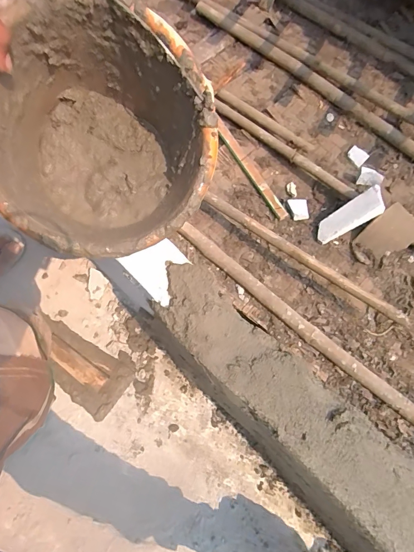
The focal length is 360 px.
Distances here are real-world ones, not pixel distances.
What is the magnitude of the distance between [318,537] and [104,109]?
2.374ft

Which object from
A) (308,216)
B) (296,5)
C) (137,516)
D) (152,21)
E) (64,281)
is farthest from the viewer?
(296,5)

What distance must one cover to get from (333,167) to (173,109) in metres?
1.260

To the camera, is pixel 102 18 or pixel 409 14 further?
pixel 409 14

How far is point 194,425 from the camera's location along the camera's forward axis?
2.091 feet

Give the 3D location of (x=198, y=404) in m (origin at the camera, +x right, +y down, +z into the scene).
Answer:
(-0.015, 0.231, 0.651)

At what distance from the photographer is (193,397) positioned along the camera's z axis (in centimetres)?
65.5

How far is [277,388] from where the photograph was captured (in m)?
0.426

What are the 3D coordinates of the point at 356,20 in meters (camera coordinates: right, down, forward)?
(0.741, -1.260, 1.783)

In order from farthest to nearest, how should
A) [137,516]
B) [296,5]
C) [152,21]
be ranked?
1. [296,5]
2. [137,516]
3. [152,21]

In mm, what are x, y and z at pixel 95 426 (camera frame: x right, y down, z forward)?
(-196, 265, 635)

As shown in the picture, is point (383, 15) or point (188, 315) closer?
point (188, 315)

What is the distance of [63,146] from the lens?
46.8 centimetres

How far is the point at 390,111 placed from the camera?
4.994ft

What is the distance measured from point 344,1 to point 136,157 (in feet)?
7.496

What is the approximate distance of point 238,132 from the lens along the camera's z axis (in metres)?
1.503

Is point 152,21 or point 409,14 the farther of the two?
point 409,14

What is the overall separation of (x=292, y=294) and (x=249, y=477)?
2.445ft

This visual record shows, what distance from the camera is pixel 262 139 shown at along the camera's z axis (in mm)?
1479

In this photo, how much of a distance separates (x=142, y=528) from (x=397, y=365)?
92.9cm

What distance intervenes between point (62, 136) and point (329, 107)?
1.455 meters

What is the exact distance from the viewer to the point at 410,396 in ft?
3.613

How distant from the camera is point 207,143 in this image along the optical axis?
38.7 centimetres
